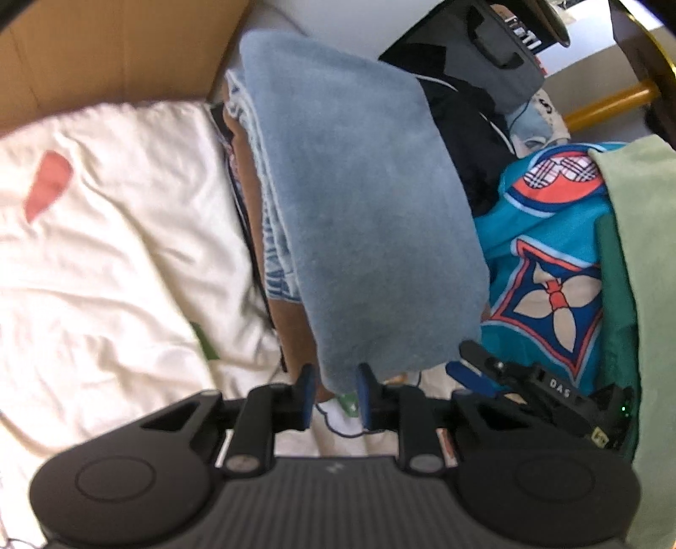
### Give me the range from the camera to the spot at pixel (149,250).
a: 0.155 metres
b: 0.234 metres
b

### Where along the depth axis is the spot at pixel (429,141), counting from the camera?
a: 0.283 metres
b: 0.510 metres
a

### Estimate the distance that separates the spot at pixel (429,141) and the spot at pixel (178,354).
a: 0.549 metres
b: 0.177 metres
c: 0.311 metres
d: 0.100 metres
c

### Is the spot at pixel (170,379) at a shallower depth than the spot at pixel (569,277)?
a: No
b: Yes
b

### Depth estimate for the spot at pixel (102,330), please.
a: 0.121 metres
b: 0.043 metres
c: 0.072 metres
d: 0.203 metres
d

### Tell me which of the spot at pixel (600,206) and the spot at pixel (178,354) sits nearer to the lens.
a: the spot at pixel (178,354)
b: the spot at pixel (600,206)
a

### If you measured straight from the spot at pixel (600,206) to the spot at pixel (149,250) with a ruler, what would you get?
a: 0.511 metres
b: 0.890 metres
a

